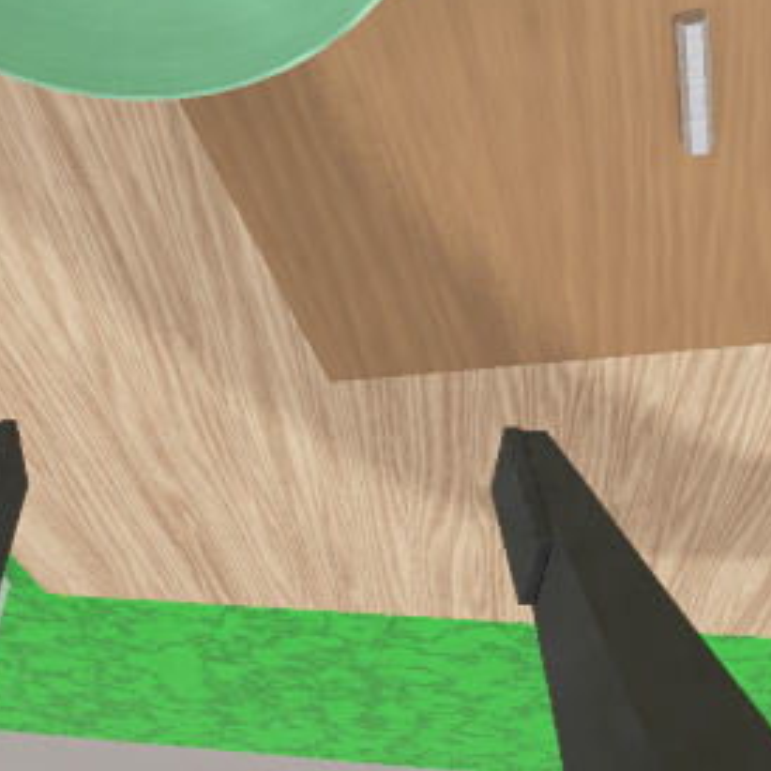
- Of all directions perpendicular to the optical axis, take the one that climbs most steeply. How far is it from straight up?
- 33°
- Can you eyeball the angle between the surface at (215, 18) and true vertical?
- 22°
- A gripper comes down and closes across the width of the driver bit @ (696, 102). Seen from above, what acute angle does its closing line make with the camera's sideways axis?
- 18°
